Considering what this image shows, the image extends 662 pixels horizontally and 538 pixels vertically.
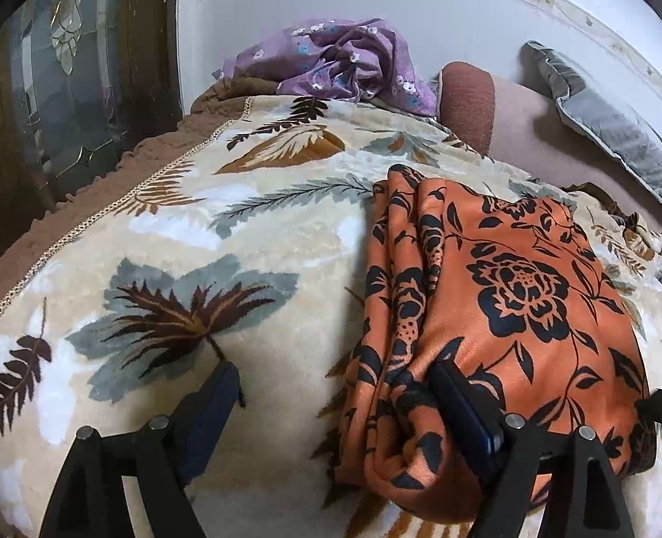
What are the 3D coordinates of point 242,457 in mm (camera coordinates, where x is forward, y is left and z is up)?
(106, 42, -87)

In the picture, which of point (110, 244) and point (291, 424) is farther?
point (110, 244)

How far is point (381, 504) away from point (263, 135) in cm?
46.8

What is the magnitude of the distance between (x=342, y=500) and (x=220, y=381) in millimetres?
77

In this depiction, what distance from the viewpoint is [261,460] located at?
0.106 m

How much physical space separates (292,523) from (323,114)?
0.549m

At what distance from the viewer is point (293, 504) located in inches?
3.63

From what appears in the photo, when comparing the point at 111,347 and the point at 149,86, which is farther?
the point at 149,86

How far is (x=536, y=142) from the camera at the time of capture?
0.423m

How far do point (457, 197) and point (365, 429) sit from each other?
19.4cm

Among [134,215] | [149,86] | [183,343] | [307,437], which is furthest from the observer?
[149,86]

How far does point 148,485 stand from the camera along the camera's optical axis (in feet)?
0.137

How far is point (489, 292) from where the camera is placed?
13.2cm

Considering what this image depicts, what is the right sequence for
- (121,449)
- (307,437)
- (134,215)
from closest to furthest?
1. (121,449)
2. (307,437)
3. (134,215)

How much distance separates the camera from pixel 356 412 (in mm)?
104

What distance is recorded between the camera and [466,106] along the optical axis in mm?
466

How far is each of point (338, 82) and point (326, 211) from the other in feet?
1.194

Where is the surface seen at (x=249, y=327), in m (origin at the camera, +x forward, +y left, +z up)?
(0.156, 0.047, -0.033)

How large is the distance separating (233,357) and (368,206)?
7.53 inches

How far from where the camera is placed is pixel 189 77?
29.80 inches

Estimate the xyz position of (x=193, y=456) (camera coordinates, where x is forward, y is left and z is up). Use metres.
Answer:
(0.060, 0.040, -0.052)

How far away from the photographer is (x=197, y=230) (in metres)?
0.232

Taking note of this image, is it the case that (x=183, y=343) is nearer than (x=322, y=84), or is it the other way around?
(x=183, y=343)
